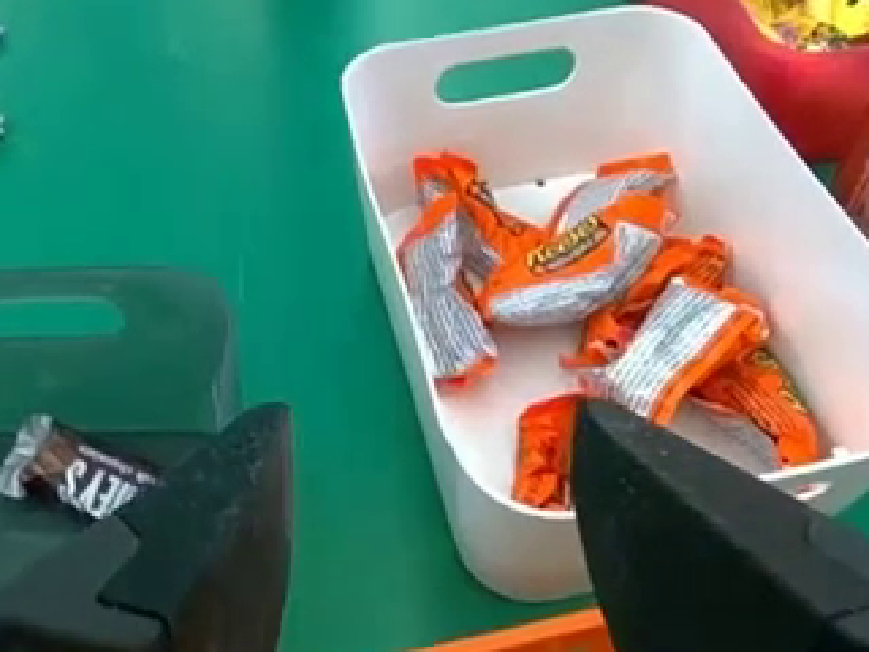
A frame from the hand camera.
> Is a rightward sweep from the image centre the one that risks meeting the white tray at pixel x=653, y=96?
A. no
B. yes
B. yes
> Is the white tray at pixel x=653, y=96 most distant from the left or right edge of the photo?
A. left
B. right
A. left
